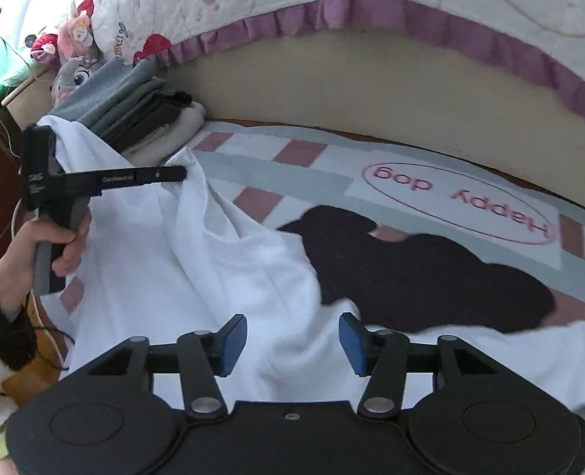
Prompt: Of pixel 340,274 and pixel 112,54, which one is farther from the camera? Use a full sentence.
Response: Of the two, pixel 112,54 and pixel 340,274, the farther is pixel 112,54.

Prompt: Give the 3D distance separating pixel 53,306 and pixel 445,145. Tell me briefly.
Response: The Euclidean distance from pixel 53,306 to pixel 445,145 measures 26.5 in.

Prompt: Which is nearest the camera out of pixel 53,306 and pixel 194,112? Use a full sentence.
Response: The nearer to the camera, of pixel 53,306 and pixel 194,112, is pixel 53,306.

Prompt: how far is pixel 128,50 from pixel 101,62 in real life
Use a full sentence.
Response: The vector from pixel 101,62 to pixel 128,50 has a length of 7.4 in.

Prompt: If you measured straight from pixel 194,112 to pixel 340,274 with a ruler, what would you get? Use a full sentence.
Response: The actual distance between pixel 194,112 and pixel 340,274 is close to 19.1 in.

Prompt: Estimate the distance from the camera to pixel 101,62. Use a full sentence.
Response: As far as I can tell, pixel 101,62 is 24.7 in from the camera.

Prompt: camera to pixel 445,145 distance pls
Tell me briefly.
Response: Pixel 445,145 sits 14.5 in from the camera.

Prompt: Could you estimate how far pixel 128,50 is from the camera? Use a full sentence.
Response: From where the picture was taken, pixel 128,50 is about 21.6 in away.

